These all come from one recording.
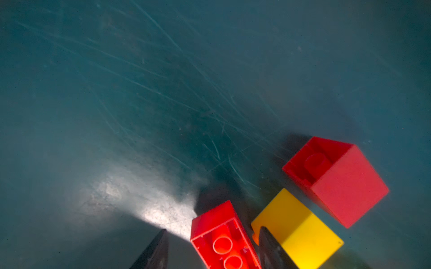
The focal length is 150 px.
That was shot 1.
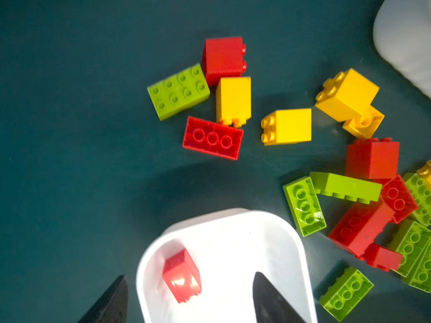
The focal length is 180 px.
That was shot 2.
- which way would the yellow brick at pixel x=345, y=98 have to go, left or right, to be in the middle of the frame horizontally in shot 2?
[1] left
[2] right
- 1
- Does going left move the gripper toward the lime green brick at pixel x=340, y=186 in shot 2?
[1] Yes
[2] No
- 2
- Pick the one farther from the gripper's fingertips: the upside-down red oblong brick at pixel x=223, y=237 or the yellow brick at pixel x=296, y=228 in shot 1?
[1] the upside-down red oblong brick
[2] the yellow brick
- 2
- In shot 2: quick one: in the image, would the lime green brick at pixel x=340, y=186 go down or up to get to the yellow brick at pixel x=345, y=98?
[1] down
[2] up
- 2
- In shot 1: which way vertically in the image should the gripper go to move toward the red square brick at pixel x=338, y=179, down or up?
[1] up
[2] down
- 1
